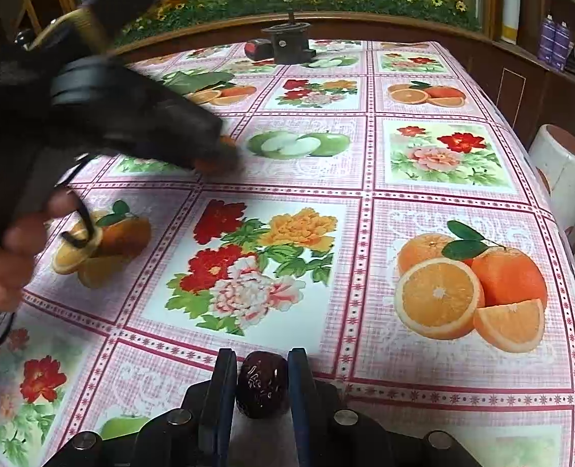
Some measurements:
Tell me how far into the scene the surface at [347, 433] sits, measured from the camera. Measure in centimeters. I'd say 6.7cm.
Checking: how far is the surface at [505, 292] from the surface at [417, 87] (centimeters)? Just about 27.1cm.
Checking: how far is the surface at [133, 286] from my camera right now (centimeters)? It's about 16.8cm away.
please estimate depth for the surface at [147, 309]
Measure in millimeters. It's 156mm away.
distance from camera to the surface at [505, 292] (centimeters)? I'd estimate 12.9cm.
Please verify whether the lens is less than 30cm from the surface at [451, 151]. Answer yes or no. yes
